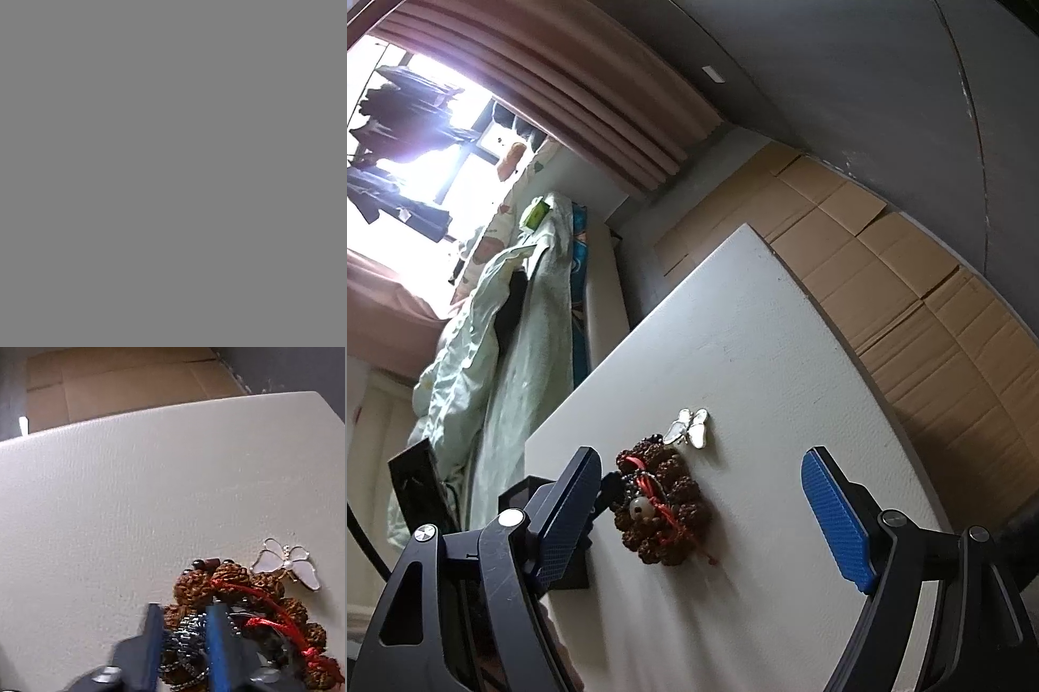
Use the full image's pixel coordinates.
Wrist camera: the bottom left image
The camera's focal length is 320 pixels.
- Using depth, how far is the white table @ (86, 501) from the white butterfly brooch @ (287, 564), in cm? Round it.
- ~12 centimeters
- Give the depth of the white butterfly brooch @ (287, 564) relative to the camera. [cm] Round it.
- ~16 centimeters
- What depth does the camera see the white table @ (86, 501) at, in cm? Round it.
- ~18 centimeters
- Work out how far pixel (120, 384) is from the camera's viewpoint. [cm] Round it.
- ~94 centimeters
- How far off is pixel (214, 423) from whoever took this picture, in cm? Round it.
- ~23 centimeters
